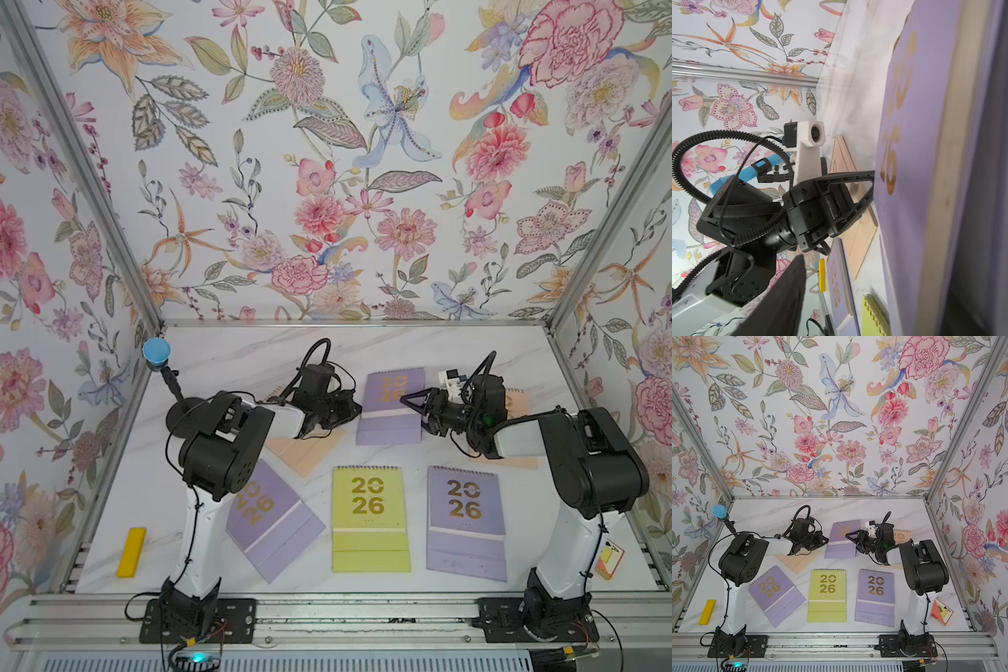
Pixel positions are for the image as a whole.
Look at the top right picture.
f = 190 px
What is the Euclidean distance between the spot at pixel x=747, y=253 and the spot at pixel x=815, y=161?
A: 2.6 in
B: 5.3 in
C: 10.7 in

B

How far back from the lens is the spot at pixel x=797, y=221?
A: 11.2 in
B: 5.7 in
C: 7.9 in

C

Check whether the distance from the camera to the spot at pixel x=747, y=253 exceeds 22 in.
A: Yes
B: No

B

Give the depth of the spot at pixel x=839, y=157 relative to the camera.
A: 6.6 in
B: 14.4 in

B

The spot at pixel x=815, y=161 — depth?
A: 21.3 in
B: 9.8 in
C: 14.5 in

B

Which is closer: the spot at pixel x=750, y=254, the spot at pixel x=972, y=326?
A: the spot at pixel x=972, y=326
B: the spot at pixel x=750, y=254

A

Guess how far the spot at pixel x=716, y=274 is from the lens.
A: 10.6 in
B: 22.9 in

A

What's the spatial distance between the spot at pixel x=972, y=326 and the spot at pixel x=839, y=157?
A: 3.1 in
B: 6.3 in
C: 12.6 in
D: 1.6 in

C

